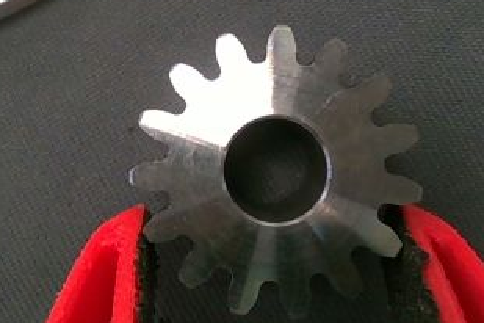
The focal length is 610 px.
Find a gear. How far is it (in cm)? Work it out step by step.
Location: (290, 242)
Opposite edges: (183, 262), (365, 80)
Apparent size = √((365 − 183)² + (262 − 80)²) = 257 px
Actual size ≈ 3.6 cm
Distance from the camera = focal length × actual size ÷ apparent size = 610 × 3.6 ÷ 257 = 8.5 cm
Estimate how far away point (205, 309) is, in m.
0.106
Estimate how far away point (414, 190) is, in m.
0.085
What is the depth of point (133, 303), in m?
0.072
